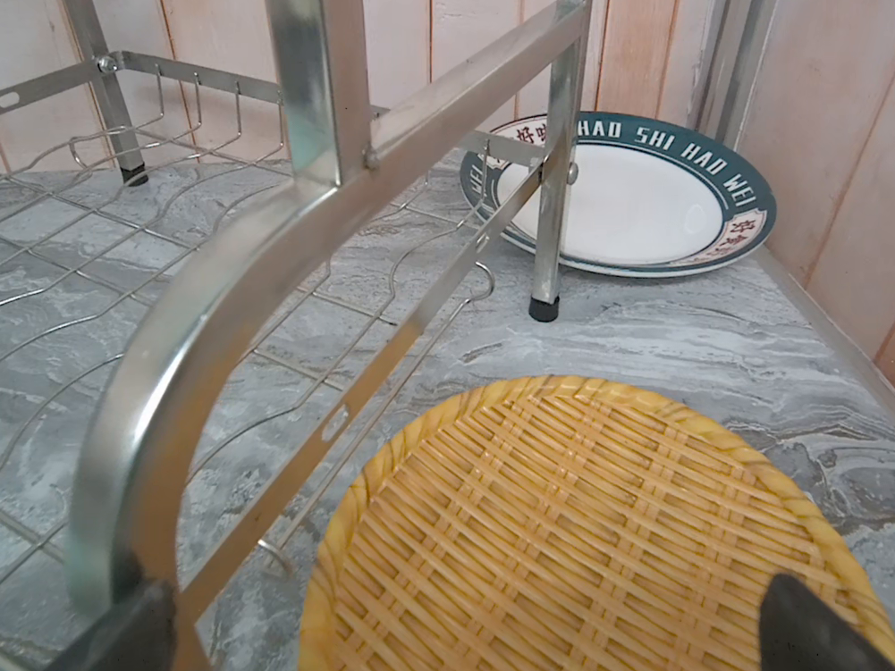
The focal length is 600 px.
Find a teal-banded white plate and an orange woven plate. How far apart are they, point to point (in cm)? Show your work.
Teal-banded white plate: pixel (670, 202), depth ≈ 41.6 cm
Orange woven plate: pixel (556, 544), depth ≈ 21.8 cm
Offset in the image plane ≈ 17.4 cm
Depth offset = 41.6 - 21.8 = 19.8 cm
Total distance = √(offset in the image plane² + depth offset²) = √(17.4² + 19.8²) = 26.4 cm
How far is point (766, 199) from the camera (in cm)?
40.0
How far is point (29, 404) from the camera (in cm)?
27.7
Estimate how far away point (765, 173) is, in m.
0.461
